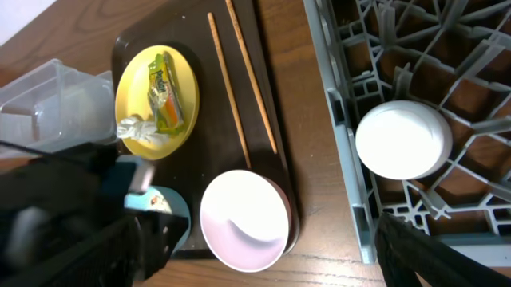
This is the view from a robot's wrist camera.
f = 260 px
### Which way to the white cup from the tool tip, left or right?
right

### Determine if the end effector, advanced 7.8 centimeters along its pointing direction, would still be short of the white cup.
Yes

